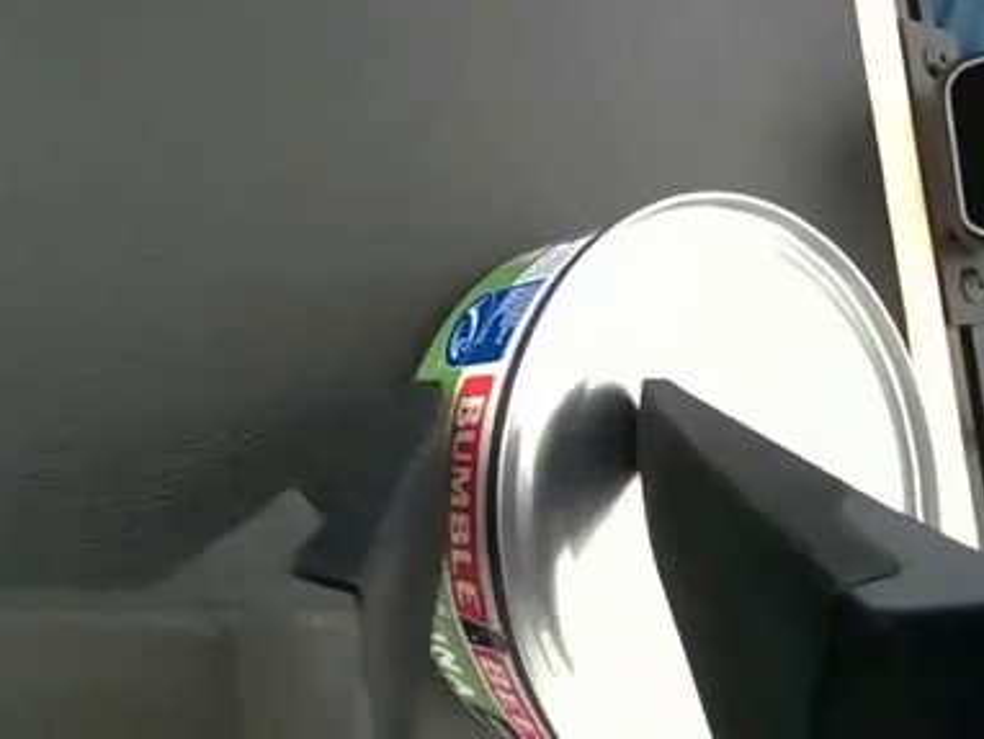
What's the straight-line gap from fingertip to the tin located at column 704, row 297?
2.9 centimeters.
